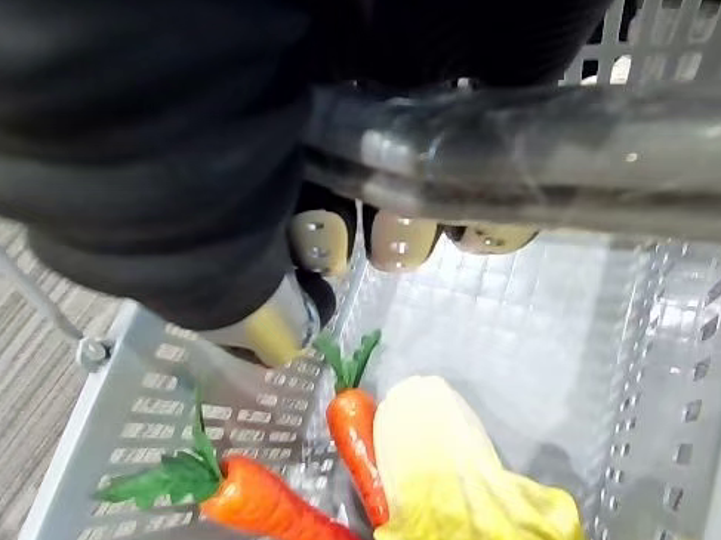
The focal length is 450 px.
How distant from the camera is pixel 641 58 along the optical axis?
27.0 cm

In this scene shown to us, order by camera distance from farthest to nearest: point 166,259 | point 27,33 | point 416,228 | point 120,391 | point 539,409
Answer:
1. point 539,409
2. point 120,391
3. point 416,228
4. point 166,259
5. point 27,33

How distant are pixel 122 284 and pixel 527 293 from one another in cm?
32.3

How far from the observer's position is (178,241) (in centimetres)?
6.1

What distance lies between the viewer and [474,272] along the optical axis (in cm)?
36.3

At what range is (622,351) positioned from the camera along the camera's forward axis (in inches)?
12.03

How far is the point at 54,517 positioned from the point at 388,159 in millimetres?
226

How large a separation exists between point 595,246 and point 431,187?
0.32 metres

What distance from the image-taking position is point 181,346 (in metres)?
0.24

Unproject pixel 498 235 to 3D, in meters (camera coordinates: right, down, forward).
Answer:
(0.028, -0.007, 0.097)

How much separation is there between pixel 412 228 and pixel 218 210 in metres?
0.05

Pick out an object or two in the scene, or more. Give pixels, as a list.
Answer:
- pale yellow cabbage [480, 537]

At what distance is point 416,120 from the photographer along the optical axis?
2.48 inches

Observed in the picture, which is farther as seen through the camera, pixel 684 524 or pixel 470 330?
pixel 470 330

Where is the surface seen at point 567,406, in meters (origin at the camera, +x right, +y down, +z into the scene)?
(0.136, 0.090, 0.308)

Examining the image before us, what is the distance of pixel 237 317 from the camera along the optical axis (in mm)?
81

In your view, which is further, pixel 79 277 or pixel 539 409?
pixel 539 409

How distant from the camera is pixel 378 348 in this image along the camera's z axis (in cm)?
36.5
